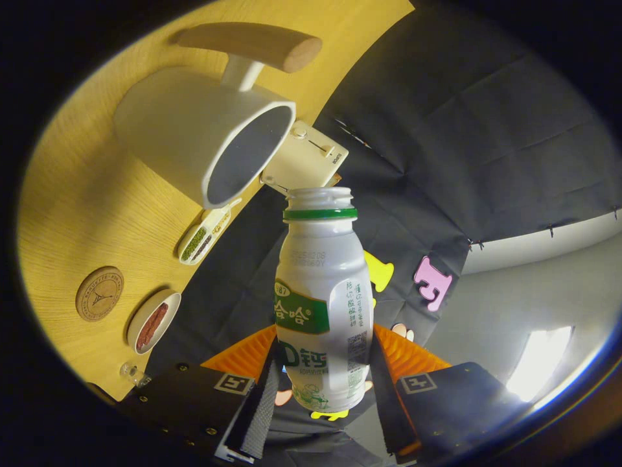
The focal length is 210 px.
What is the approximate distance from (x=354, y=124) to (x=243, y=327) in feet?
3.70

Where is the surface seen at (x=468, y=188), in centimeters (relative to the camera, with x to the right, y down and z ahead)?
(82.4, -28.8, 88.1)

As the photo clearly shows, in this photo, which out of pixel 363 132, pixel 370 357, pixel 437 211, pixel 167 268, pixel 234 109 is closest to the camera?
pixel 234 109

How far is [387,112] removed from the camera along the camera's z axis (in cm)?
74.9

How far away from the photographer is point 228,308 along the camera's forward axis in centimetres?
71.1

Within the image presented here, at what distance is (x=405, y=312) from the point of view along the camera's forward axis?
989 mm

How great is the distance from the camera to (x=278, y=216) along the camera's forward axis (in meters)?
0.84

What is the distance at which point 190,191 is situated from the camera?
9.6cm

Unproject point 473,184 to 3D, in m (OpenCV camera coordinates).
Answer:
(0.832, -0.305, 0.836)

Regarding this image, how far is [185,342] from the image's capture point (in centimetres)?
61.9

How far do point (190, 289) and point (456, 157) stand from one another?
130.4 cm

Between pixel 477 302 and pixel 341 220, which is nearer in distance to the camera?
pixel 341 220

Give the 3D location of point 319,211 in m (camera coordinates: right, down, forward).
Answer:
(0.004, -0.012, 0.097)

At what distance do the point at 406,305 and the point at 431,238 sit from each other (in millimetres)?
475

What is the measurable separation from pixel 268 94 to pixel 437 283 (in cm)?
135.8

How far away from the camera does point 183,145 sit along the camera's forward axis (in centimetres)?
7.9

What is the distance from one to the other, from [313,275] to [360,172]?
1.02 meters

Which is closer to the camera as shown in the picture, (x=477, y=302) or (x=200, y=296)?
(x=200, y=296)

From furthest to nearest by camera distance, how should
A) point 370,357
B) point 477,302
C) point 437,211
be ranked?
point 477,302 → point 437,211 → point 370,357

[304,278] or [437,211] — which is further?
[437,211]

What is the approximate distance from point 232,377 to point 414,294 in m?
1.18

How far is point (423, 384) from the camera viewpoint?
0.179 ft

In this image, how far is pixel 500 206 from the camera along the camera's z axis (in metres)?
0.84
